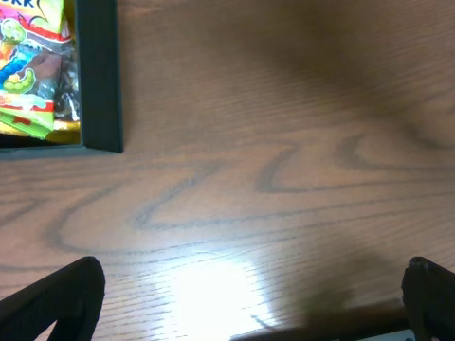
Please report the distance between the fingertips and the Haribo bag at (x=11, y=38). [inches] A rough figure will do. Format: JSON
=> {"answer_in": 11}
